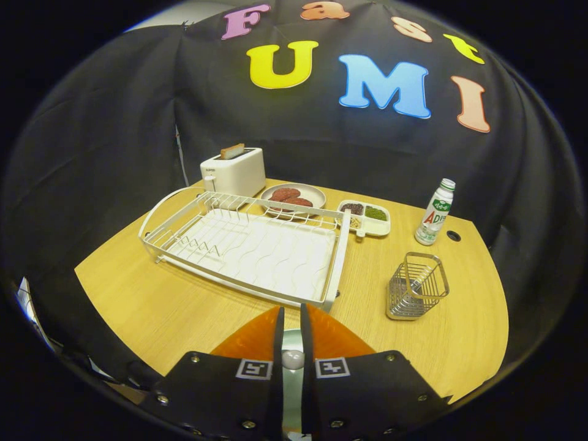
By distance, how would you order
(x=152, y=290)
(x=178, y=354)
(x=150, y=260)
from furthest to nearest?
(x=150, y=260), (x=152, y=290), (x=178, y=354)

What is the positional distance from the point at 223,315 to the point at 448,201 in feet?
1.758

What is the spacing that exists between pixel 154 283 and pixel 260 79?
2.816 feet

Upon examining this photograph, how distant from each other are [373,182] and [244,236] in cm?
55.9

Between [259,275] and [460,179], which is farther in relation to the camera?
[460,179]

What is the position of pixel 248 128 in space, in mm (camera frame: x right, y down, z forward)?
(-190, -446, 755)

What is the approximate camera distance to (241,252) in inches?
16.33

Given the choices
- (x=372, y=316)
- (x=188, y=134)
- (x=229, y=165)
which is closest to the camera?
(x=372, y=316)

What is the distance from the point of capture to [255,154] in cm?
58.6

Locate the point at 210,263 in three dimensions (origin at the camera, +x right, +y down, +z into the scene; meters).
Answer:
(-0.174, 0.100, 0.383)

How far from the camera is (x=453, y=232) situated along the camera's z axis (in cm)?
49.4

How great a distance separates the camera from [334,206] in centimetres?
60.8

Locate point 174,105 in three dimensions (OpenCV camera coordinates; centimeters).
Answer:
(-61.2, -68.9, 72.9)

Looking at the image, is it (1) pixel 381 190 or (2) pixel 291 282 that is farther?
(1) pixel 381 190

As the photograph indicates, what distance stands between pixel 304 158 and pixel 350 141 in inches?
7.86

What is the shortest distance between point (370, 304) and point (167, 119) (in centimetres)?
114.0

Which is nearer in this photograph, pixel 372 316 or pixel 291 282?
pixel 372 316

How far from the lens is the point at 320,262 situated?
38.9cm

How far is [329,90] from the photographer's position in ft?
1.896

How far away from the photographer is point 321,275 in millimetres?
359

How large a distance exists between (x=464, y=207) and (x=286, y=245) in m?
0.792

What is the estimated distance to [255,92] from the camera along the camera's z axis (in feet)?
2.113

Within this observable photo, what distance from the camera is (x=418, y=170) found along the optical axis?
648mm
